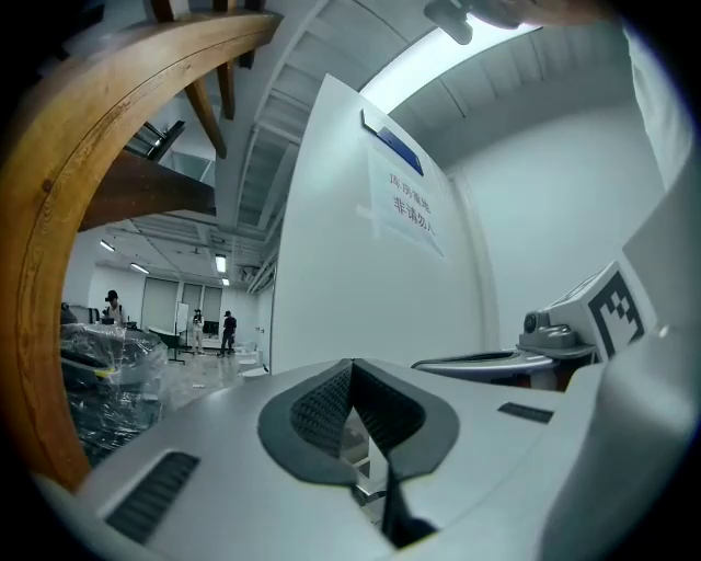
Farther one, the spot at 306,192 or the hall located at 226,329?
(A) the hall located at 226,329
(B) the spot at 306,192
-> (A)
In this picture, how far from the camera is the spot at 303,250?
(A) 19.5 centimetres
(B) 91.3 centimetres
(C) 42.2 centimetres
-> (A)
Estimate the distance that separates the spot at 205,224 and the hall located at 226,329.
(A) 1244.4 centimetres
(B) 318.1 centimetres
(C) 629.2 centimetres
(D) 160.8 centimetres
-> (B)
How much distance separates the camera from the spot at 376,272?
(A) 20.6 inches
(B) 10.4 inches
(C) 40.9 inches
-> (B)
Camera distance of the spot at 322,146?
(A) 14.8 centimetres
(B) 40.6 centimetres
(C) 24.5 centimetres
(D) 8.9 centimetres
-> (C)
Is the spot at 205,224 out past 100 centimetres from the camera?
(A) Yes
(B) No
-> (A)
